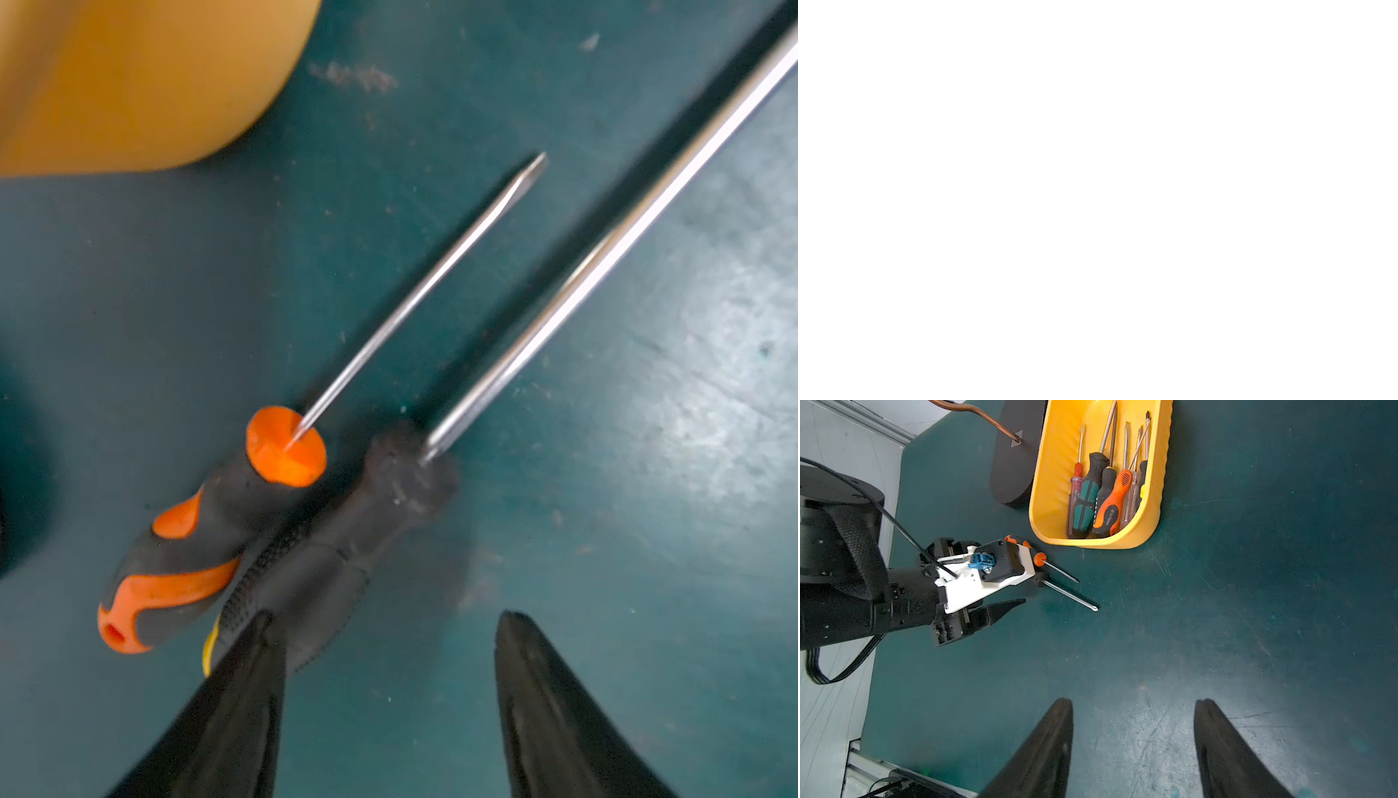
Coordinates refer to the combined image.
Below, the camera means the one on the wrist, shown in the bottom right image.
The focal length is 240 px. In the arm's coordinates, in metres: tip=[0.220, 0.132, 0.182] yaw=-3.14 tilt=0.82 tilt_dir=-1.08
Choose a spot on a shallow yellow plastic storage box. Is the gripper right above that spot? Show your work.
Shallow yellow plastic storage box: pixel (1073, 408)
Where the gripper would land: (1201, 670)
Gap right in the image ≈ -0.151 m
Gap up in the image ≈ 0.334 m
Image right, in the arm's axes = (cos(yaw), sin(yaw)) = (cos(-3.14), sin(-3.14)) = (-1.000, -0.002)
Image up, in the arm's axes = (-sin(yaw), cos(yaw)) = (0.002, -1.000)
Move = gap right * image right + gap up * image up = -0.151 * (-1.000, -0.002) + 0.334 * (0.002, -1.000) = (0.152, -0.334) m
New position = tip + move = (0.220, 0.132) + (0.152, -0.334) = (0.372, -0.202) m
Length of the move = sqrt(0.152^2 + (-0.334)^2) = 0.367 m
Lined up (within 0.02 m)? 0.367 >= 0.02, so no
